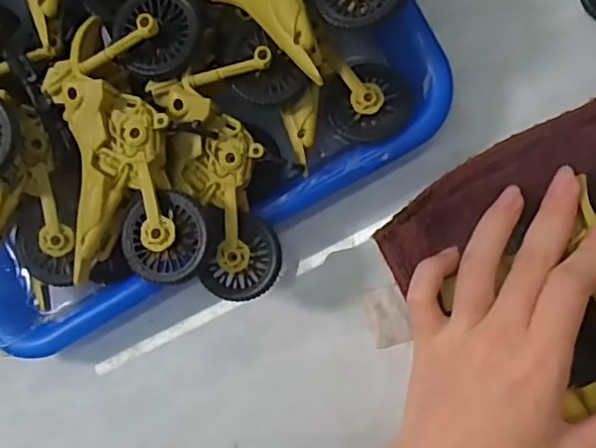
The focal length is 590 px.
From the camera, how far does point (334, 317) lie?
0.288m

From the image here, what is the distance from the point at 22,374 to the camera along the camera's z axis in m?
0.300

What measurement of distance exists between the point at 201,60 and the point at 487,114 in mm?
138

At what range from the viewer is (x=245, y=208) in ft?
0.850

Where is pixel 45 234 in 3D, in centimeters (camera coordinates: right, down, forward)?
(-10.8, 0.5, 26.2)

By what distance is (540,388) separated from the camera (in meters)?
0.227

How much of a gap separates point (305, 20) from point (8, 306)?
18.5 centimetres

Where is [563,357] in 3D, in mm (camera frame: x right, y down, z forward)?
(107, 54, 228)

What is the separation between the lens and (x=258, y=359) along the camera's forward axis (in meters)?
0.290

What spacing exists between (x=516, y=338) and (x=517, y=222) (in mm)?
56

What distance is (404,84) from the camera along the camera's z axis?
0.885 ft

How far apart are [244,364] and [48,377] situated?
0.099 m

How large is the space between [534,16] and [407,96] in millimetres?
84

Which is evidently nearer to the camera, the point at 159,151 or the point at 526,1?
the point at 159,151

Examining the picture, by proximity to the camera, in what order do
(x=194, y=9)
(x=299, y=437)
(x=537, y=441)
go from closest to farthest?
(x=537, y=441)
(x=194, y=9)
(x=299, y=437)

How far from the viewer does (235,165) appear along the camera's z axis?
0.847ft

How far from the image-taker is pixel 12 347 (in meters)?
0.276

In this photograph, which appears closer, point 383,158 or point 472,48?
point 383,158

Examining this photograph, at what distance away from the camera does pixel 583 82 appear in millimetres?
287

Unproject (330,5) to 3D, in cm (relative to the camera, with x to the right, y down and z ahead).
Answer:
(1.4, -8.7, 24.7)

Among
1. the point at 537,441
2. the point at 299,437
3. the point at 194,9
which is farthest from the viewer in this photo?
the point at 299,437

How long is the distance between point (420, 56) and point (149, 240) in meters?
0.144

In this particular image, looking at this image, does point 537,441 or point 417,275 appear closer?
point 537,441
